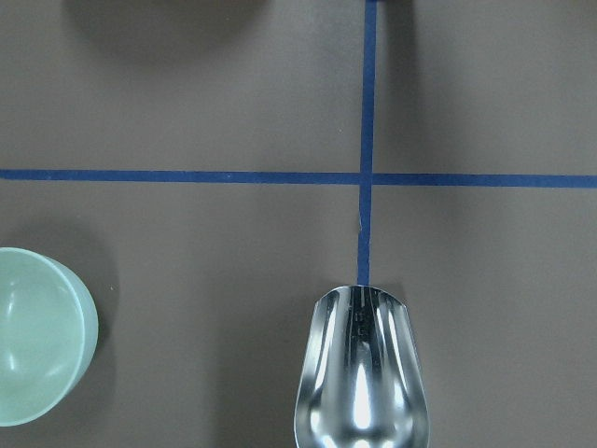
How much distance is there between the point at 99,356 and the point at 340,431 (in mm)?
221

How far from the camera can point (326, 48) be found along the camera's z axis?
376 mm

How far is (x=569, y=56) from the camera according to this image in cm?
35.2

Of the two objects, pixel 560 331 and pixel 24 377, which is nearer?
pixel 560 331

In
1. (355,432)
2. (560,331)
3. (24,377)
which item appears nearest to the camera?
(355,432)

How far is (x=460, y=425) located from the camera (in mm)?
343

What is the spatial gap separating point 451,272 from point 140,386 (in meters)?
0.28

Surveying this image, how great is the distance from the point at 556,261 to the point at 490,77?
15.9 cm

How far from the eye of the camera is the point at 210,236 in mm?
377

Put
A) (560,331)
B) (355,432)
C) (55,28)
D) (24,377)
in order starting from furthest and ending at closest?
1. (55,28)
2. (24,377)
3. (560,331)
4. (355,432)

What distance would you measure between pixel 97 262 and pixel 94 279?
1.5 cm

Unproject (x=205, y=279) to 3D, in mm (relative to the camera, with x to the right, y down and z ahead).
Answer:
(-82, 50, 375)

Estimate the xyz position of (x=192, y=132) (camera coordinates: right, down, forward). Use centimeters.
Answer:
(-9.6, -8.1, 38.5)

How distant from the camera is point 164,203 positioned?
0.38 metres

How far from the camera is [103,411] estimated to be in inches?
14.85

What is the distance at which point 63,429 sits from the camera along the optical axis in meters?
0.38

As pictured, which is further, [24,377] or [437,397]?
[24,377]

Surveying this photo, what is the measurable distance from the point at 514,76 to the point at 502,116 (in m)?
0.04

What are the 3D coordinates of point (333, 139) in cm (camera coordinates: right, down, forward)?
(2.9, -7.1, 37.0)

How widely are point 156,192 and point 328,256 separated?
0.16m

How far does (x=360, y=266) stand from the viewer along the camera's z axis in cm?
36.1

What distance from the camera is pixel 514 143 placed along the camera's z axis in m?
0.35

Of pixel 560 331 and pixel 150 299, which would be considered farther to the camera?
pixel 150 299
